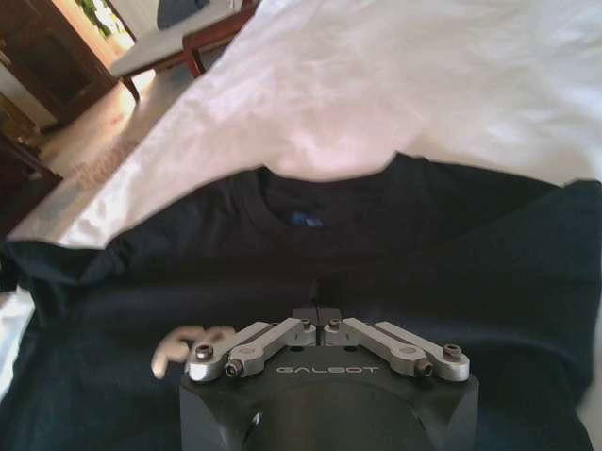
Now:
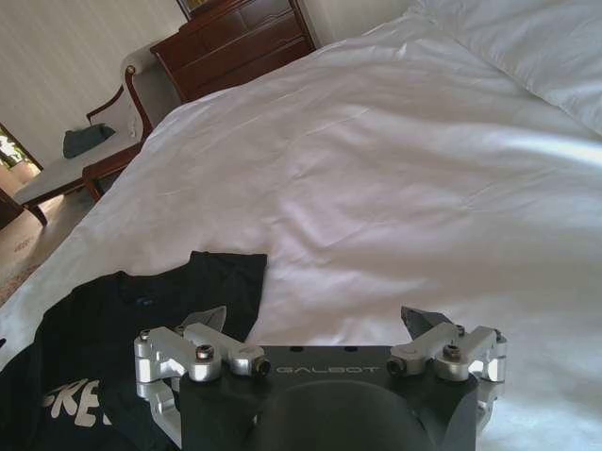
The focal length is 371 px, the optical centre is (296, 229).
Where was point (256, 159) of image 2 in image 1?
[468, 18]
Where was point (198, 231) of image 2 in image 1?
[385, 121]
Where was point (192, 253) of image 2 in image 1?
[397, 156]
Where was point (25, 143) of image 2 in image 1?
[120, 10]
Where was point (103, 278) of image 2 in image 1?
[238, 173]
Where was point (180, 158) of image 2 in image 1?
[323, 17]
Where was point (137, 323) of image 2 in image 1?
[297, 250]
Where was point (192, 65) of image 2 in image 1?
out of view
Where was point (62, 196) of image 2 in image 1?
[154, 73]
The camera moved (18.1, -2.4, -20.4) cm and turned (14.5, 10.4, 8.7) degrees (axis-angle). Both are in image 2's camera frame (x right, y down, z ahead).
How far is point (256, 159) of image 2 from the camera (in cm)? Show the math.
Same point in image 1: (468, 18)
Lens distortion: small
Corrected for the turn = (468, 18) rotated by (-14.5, -10.4, -8.7) degrees = (357, 121)
Disparity in x = 357 − 256 = 101 px
Pixels from centre = 357 − 296 = 61 px
Depth = (focal length × move right − pixels from centre × move ahead) ÷ disparity = (371 × 18.1 − 61 × (-20.4)) ÷ 101 = (6715.1 − (-1244.4)) ÷ 101 = 7959.5 ÷ 101 = 78.8 cm
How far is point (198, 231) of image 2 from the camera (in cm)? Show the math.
Same point in image 1: (385, 121)
Lens distortion: small
Corrected for the turn = (385, 121) rotated by (-14.5, -10.4, -8.7) degrees = (304, 213)
Disparity in x = 304 − 198 = 106 px
Pixels from centre = 304 − 296 = 8 px
Depth = (focal length × move right − pixels from centre × move ahead) ÷ disparity = (371 × 18.1 − 8 × (-20.4)) ÷ 106 = (6715.1 − (-163.2)) ÷ 106 = 6878.3 ÷ 106 = 64.9 cm
